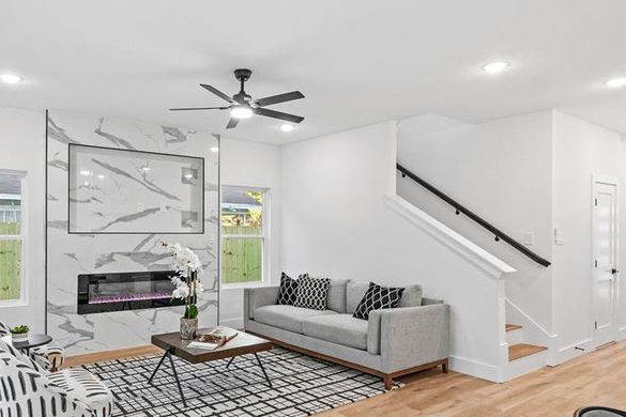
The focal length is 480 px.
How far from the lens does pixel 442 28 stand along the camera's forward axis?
10.9 ft

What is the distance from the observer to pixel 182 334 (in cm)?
411

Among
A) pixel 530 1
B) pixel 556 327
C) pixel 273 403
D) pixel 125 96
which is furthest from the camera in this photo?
pixel 556 327

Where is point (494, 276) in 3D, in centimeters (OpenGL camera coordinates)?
(172, -66, -485)

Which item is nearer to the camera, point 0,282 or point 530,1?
point 530,1

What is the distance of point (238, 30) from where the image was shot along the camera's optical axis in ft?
10.4

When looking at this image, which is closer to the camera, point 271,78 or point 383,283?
point 271,78

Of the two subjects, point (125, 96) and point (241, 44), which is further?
point (125, 96)

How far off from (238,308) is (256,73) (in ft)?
12.2

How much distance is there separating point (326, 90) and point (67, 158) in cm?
300

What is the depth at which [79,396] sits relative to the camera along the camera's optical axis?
109 inches

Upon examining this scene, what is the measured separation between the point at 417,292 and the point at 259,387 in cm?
196

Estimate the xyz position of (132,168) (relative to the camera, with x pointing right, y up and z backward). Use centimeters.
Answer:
(-223, 50, -570)

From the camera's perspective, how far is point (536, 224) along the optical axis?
18.5 feet

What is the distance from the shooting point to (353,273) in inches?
245

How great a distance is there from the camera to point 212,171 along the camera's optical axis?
6.40m

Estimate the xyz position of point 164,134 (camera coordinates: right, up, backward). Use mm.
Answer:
(-1897, 944, -5944)

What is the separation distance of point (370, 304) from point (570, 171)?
2.75 meters

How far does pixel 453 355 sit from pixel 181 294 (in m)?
2.92

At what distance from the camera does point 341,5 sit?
115 inches

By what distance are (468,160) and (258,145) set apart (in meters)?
2.85

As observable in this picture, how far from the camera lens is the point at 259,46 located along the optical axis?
3.47 m

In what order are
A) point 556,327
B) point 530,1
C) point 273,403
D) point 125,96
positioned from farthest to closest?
point 556,327
point 125,96
point 273,403
point 530,1
